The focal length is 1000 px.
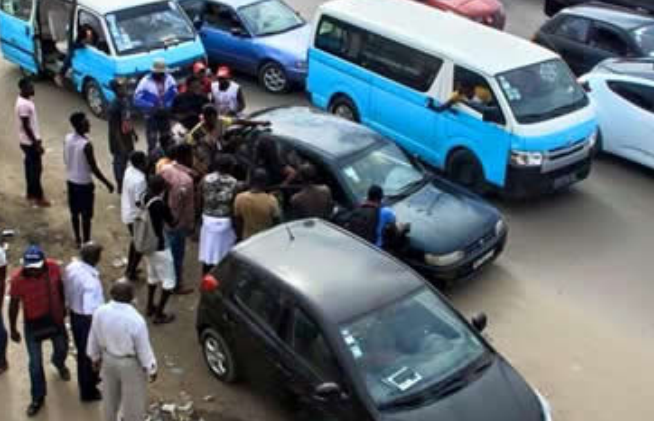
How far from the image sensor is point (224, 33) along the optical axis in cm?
1618

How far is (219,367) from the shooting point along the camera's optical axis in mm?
9094

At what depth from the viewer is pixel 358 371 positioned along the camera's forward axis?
7.61 m

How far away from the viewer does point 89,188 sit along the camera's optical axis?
429 inches

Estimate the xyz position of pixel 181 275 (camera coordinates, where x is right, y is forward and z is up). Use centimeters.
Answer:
(-156, 1068, -70)

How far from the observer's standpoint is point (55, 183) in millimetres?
13057

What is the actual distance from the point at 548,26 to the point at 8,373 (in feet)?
35.3

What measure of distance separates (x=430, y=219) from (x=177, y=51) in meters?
5.85

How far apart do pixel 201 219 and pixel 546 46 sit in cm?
791

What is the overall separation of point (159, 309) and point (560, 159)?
5.42 metres

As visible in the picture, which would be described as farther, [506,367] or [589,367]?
[589,367]

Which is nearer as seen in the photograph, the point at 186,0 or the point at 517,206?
the point at 517,206

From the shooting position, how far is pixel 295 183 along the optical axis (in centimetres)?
1060

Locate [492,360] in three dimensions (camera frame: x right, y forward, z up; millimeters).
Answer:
(1336, 8120, -1213)

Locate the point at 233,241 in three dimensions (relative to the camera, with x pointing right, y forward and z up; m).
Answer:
(-0.93, 9.98, -0.31)

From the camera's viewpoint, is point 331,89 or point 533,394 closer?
point 533,394

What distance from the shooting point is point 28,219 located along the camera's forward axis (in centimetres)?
1210

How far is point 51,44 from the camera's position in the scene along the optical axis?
15528 millimetres

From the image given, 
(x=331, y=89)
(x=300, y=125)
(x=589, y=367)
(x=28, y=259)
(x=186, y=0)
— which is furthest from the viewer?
(x=186, y=0)

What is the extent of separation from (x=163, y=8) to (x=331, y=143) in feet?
17.3

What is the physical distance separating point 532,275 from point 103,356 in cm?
537

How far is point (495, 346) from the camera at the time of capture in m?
9.87

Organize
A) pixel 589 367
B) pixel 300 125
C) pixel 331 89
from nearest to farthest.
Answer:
pixel 589 367 → pixel 300 125 → pixel 331 89
